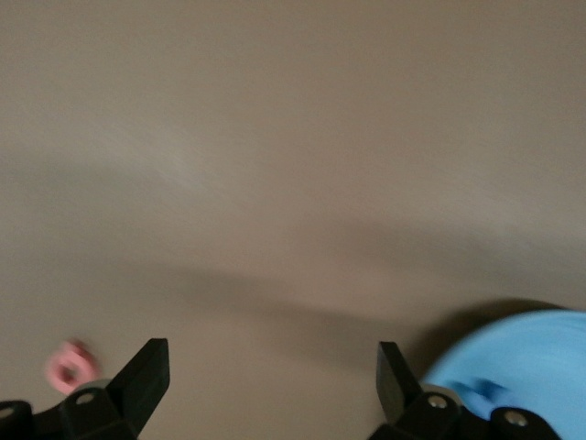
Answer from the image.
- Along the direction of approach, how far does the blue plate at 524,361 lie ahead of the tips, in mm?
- 84 mm.
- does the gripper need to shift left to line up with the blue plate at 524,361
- No.
